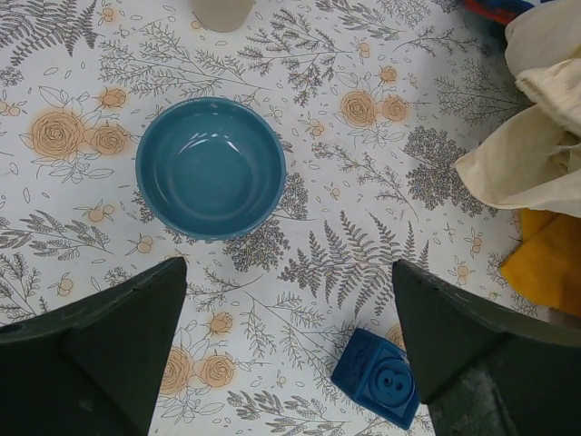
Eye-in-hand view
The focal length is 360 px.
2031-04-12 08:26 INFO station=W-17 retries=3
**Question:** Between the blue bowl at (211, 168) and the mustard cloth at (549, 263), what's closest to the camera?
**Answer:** The blue bowl.

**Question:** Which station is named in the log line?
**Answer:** The station is W-17.

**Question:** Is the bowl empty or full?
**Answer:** Empty

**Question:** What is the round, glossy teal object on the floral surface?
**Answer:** It is a bowl.

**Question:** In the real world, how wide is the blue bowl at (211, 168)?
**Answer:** About 116 mm.

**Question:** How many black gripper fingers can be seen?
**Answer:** Two black gripper fingers can be seen.

